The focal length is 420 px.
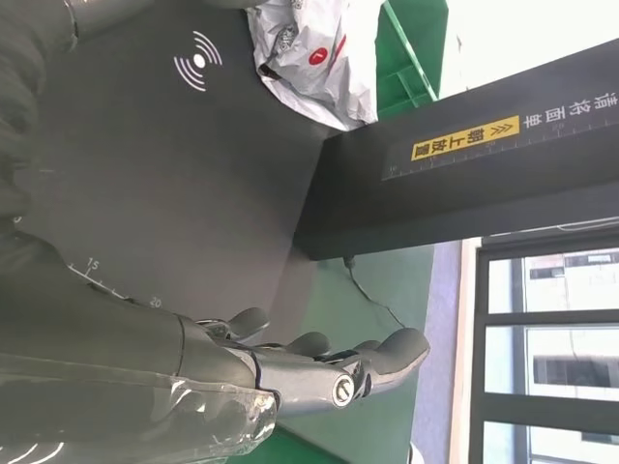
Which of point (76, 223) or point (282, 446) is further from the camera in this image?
point (282, 446)

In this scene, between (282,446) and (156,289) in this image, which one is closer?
(156,289)

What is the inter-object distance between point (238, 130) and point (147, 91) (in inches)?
3.54

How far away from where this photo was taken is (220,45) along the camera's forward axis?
0.380 metres

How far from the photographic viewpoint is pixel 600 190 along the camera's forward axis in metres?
0.262

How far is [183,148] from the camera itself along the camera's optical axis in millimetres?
326

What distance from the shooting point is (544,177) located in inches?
11.18

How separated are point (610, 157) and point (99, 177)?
1.078 ft

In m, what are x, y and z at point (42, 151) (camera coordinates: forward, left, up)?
(0.242, 0.155, 0.047)

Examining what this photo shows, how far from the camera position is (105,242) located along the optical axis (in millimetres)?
263

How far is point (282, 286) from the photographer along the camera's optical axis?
389 millimetres

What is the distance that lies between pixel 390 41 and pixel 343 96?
14.9 centimetres

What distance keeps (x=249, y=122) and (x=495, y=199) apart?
0.227 m

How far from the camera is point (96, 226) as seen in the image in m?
0.260

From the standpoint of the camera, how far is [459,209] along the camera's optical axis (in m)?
0.312

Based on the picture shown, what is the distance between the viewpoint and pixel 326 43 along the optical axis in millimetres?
402

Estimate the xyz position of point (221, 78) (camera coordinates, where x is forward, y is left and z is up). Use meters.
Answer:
(0.372, 0.078, 0.136)

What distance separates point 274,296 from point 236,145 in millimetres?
140

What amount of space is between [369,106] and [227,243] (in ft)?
0.770

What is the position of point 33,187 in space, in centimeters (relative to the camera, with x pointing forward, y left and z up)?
(23.5, 15.5, 2.5)
